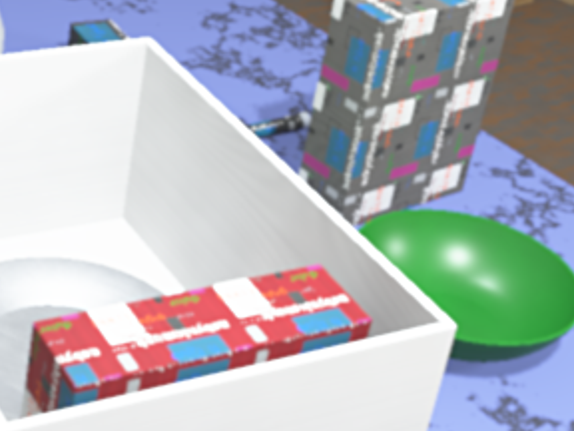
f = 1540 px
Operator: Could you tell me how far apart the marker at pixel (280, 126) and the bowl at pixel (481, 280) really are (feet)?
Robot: 0.9
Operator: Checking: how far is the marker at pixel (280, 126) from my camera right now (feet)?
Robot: 4.8
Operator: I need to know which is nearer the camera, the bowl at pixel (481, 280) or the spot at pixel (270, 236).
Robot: spot at pixel (270, 236)
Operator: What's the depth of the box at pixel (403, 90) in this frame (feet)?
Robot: 4.3
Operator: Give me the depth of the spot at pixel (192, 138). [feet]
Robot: 3.9
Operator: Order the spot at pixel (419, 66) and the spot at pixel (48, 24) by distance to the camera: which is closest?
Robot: spot at pixel (419, 66)
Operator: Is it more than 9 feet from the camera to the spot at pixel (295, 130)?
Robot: no
